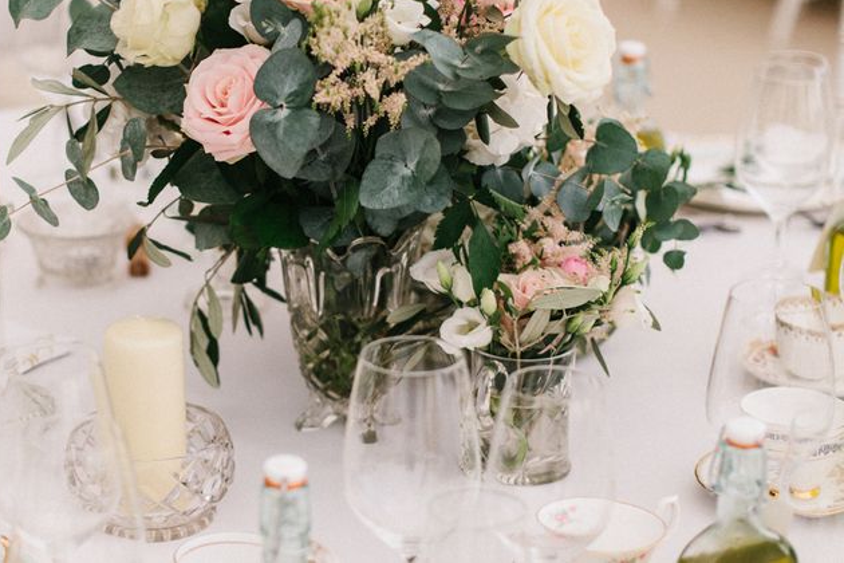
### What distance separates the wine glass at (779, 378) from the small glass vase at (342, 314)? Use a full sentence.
Measured in 3D, the distance from the wine glass at (779, 378) to the small glass vase at (342, 314) is 31.9cm.

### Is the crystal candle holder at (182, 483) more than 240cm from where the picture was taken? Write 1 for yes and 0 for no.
0

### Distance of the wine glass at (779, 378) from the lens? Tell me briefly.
The wine glass at (779, 378) is at a depth of 165.0cm.

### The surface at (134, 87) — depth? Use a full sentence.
In camera coordinates, the surface at (134, 87) has a depth of 155.7cm.

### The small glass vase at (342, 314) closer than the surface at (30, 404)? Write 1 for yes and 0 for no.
0

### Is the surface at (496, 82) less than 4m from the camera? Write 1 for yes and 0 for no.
1

